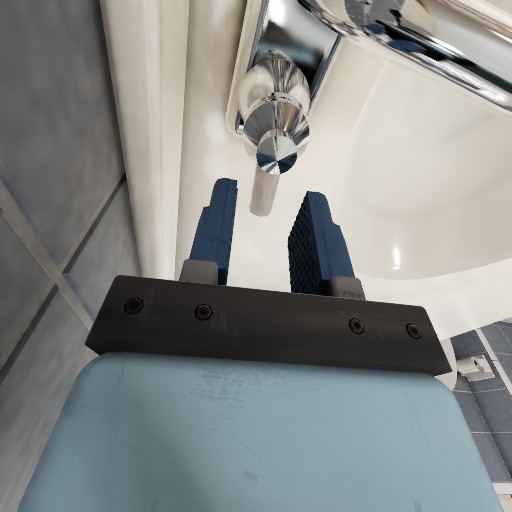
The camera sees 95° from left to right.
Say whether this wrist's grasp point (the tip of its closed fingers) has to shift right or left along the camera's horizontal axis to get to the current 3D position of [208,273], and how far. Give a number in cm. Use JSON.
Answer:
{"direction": "left", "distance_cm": 2.1}

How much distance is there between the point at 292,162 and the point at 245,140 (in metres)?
0.027

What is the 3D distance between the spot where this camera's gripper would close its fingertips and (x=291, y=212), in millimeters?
110

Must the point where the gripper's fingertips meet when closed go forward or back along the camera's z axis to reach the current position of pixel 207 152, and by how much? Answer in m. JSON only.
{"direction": "forward", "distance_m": 0.051}

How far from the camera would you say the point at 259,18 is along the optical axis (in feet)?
0.365

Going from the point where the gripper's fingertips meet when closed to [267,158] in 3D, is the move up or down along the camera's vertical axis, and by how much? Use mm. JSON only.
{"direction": "up", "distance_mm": 19}

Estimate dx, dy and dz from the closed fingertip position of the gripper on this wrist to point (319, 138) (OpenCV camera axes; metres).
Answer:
(0.042, -0.064, 0.046)

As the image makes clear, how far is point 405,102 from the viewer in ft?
0.852

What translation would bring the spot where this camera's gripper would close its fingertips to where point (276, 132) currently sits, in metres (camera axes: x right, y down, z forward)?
(0.003, -0.029, -0.030)

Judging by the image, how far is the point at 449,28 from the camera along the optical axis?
75 millimetres

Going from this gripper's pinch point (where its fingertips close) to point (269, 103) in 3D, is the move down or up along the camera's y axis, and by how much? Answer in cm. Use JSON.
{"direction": "up", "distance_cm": 4.2}

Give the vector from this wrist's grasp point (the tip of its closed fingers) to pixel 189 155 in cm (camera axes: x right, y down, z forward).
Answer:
(-5.7, -5.5, 5.4)

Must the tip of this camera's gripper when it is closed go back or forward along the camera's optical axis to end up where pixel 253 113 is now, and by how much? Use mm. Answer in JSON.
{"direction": "back", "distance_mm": 25}

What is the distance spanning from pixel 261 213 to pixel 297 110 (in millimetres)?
55

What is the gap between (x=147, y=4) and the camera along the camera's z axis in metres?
0.078

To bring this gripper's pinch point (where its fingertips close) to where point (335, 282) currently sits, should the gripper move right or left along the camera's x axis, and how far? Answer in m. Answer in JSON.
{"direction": "right", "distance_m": 0.022}

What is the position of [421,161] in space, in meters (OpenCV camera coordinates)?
(0.215, -0.123, 0.306)

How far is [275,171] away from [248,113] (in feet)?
0.097

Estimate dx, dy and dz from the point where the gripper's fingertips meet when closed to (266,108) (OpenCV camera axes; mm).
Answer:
(-1, -40, -28)

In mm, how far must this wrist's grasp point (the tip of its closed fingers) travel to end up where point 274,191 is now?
14
